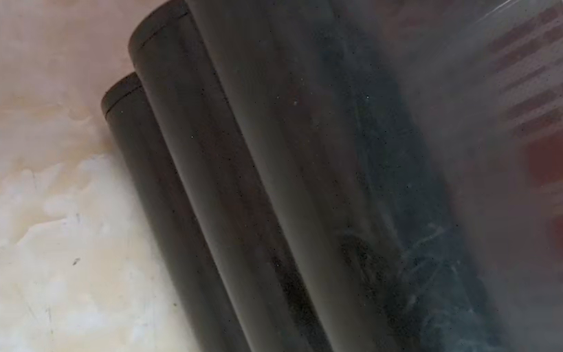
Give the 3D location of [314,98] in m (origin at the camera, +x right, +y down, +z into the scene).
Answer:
(0.010, -0.022, 0.139)

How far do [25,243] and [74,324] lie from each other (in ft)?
0.154

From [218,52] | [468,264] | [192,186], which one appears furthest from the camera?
[192,186]

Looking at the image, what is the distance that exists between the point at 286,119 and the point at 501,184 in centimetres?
7.6

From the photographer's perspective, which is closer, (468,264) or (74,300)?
(468,264)

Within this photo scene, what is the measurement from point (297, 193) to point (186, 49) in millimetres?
81

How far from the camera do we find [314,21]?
0.141m

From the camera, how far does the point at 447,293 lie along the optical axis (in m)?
0.133

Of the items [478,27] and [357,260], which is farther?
[478,27]

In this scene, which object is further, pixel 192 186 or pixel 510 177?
pixel 192 186

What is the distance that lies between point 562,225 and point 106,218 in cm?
22.5

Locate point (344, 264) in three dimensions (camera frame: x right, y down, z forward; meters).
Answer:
(0.019, 0.025, 0.139)

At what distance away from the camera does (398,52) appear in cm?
14.6

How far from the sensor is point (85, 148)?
0.271 m

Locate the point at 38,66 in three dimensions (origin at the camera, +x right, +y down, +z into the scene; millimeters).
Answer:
(-140, -59, 271)

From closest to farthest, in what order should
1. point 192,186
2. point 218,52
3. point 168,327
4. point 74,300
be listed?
1. point 218,52
2. point 192,186
3. point 74,300
4. point 168,327

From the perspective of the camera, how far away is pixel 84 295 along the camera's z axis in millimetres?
247

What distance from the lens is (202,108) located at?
188mm

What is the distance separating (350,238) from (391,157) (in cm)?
2.6

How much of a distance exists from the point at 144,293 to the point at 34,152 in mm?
95

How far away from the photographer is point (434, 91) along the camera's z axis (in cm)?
15.0

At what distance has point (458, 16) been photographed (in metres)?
0.170

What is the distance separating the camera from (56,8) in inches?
11.32
